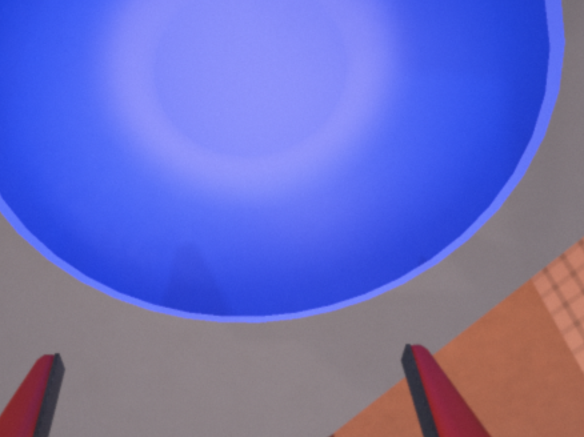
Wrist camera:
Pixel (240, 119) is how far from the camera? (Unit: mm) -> about 170 millimetres
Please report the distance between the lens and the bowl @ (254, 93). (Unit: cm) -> about 16.5 centimetres
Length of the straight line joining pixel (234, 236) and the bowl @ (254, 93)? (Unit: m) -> about 0.051 metres
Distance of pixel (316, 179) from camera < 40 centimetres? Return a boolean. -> true
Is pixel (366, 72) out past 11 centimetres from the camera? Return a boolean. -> true
